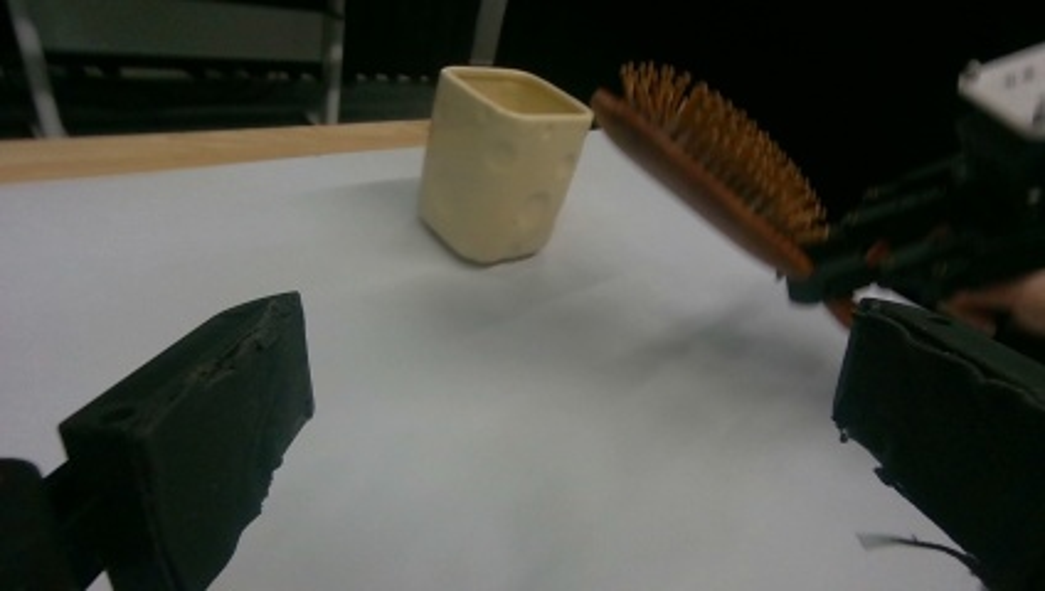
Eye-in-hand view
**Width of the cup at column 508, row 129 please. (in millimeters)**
97 mm.

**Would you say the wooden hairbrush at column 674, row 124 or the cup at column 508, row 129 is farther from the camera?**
The cup.

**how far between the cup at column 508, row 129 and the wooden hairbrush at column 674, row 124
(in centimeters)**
10.2 cm.

